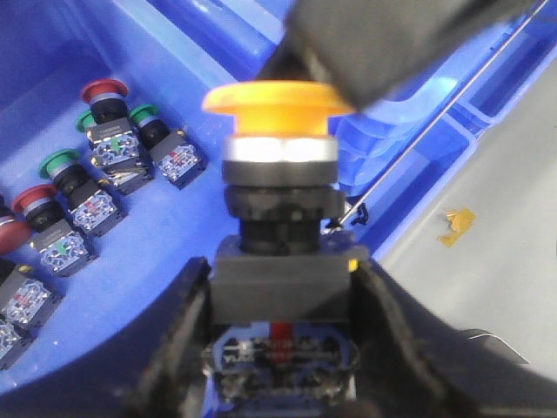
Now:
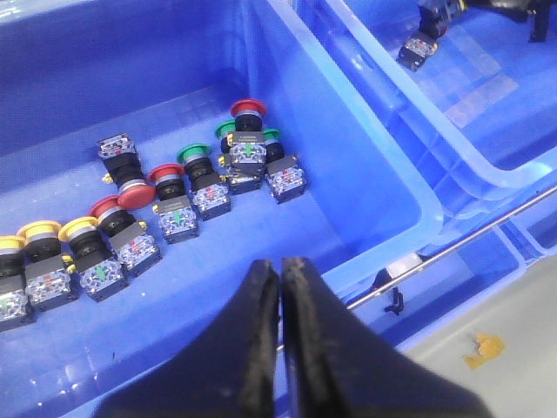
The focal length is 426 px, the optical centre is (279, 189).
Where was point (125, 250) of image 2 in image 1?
[12, 307]
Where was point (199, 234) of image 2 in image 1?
[99, 254]
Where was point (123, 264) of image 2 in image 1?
[14, 323]
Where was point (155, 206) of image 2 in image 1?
[31, 244]
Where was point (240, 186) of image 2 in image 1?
[128, 185]
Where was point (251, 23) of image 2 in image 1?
out of view
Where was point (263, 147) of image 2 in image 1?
[132, 136]
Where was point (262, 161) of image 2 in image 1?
[136, 154]
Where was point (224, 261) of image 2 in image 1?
[136, 276]
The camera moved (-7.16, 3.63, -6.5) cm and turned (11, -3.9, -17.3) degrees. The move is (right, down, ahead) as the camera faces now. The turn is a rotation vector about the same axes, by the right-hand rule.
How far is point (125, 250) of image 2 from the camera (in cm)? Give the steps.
Match in image 1: (12, 307)
Lens distortion: small
Without the rotation = (12, 307) rotated by (-11, 3.9, 17.3) degrees = (2, 308)
Shift in x = 2 − 125 = -123 px
Pixels from centre = 2 − 279 = -277 px
Depth = (focal length × move right − pixels from centre × move ahead) ÷ shift = (426 × (-7.16) − (-277) × (-6.5)) ÷ (-123) = (-3050.16 − 1800.5) ÷ (-123) = -4850.66 ÷ (-123) = 39.4 cm
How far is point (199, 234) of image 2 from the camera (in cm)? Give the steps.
Match in image 1: (99, 254)
Lens distortion: small
Without the rotation = (99, 254) rotated by (-11, 3.9, 17.3) degrees = (103, 283)
Shift in x = 103 − 199 = -96 px
Pixels from centre = 103 − 279 = -176 px
Depth = (focal length × move right − pixels from centre × move ahead) ÷ shift = (426 × (-7.16) − (-176) × (-6.5)) ÷ (-96) = (-3050.16 − 1144) ÷ (-96) = -4194.16 ÷ (-96) = 43.7 cm
